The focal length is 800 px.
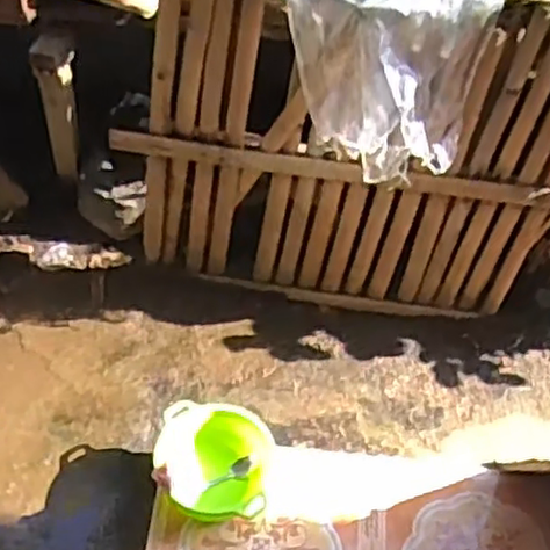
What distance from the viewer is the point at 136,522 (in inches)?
57.06

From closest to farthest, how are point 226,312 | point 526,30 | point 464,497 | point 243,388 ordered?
point 526,30 → point 464,497 → point 243,388 → point 226,312

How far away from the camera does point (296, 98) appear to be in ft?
4.81

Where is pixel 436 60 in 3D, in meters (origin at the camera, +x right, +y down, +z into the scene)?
(0.282, -0.372, 1.396)

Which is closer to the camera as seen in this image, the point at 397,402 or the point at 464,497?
the point at 464,497

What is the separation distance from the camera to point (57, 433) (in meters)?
1.61

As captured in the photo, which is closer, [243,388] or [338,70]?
[338,70]

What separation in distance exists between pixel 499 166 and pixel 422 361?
0.48 m

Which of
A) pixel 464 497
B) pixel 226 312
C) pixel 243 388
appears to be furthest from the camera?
pixel 226 312

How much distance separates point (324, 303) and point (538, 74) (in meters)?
0.69

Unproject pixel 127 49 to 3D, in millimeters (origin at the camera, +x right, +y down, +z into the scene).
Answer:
(-389, -593, 2147)

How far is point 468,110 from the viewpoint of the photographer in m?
1.45

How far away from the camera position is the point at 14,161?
1910 mm

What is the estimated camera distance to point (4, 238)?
190.3cm

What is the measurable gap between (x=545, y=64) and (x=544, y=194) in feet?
0.94

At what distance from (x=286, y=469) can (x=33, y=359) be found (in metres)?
0.60

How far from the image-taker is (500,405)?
1.73m

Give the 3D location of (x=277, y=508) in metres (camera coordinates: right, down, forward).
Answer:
(0.005, 0.432, 1.460)

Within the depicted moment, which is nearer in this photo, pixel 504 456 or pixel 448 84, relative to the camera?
pixel 448 84

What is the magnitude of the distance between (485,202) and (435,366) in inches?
15.69

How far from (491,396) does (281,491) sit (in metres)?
0.55

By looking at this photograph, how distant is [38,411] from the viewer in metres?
1.64

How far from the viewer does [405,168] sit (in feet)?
4.97
